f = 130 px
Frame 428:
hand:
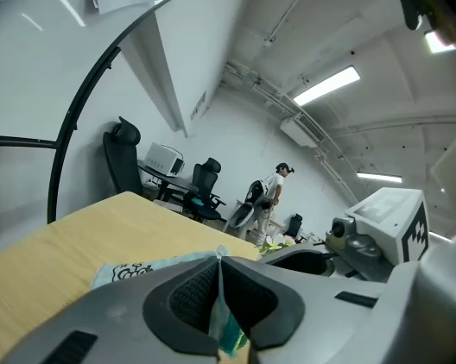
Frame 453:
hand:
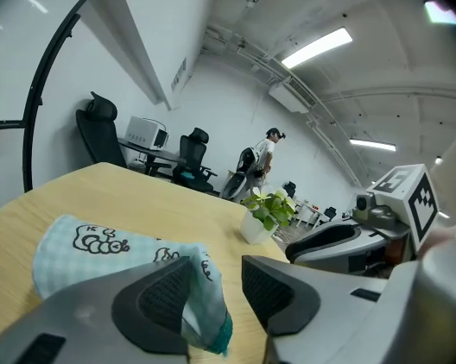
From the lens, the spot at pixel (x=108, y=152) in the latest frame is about 0.7 metres away.
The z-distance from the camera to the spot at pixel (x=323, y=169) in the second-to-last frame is 3.8 metres.
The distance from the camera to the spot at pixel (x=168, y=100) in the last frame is 1.9 metres.
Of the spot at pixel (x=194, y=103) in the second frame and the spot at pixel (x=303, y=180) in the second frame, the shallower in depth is the spot at pixel (x=194, y=103) in the second frame.
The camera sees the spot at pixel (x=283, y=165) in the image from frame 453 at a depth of 3.6 metres.
